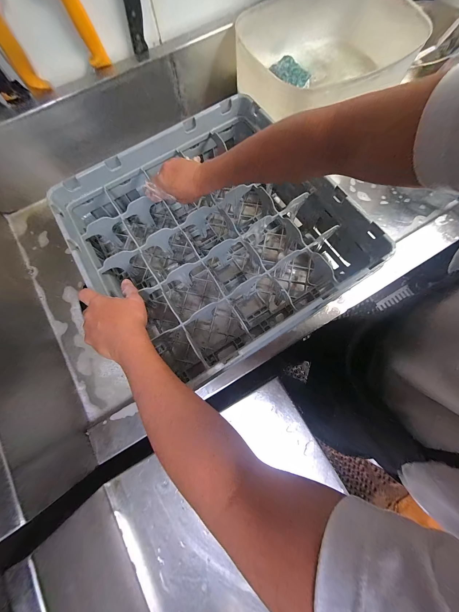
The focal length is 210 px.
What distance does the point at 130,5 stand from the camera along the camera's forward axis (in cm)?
40.7

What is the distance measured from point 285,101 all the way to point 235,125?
0.436ft

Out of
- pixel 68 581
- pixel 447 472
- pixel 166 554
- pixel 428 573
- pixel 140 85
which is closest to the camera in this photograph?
pixel 428 573

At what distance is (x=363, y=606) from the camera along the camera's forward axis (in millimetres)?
117

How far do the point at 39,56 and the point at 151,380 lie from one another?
0.643m

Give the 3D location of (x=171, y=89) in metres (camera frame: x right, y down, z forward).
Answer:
(-0.143, -0.537, 0.524)

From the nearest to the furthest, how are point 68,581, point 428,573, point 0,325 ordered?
point 428,573
point 68,581
point 0,325

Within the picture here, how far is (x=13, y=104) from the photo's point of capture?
1.438 ft

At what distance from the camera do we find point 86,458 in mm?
418

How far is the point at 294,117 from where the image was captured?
0.286m

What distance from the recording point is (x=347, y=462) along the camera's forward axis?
18.36 inches

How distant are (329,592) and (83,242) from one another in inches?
22.43

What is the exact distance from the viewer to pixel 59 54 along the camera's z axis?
41.6 cm

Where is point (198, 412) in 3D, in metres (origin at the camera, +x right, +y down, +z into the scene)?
(-0.035, 0.118, 0.242)

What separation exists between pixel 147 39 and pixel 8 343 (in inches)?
28.28

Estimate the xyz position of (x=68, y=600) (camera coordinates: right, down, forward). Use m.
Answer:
(-0.217, 0.397, 0.298)

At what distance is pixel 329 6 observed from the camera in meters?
0.518

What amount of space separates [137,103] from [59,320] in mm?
572

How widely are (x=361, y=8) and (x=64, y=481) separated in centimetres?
119.9

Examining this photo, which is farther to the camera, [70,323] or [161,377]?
[70,323]

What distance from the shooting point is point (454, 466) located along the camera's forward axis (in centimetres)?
16.2

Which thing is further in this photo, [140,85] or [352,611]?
[140,85]

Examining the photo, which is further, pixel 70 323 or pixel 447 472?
pixel 70 323
